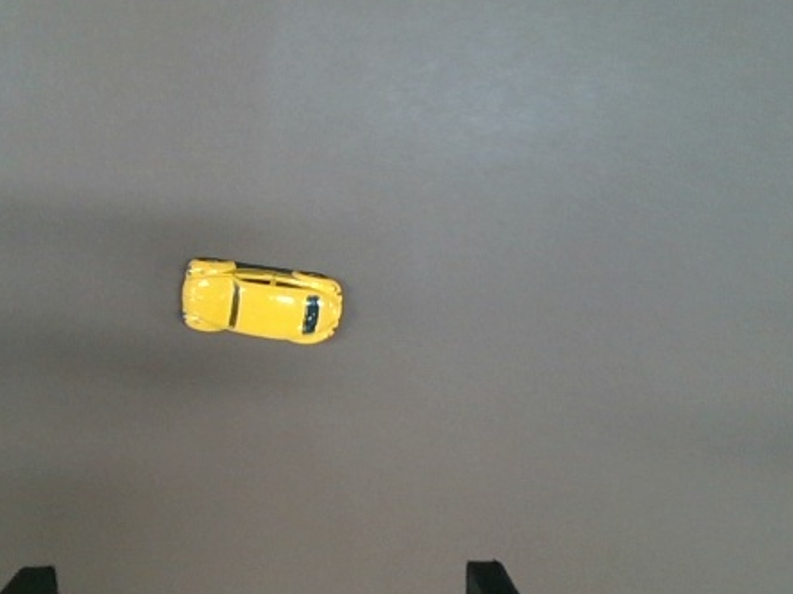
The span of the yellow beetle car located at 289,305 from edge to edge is 4.5 cm.
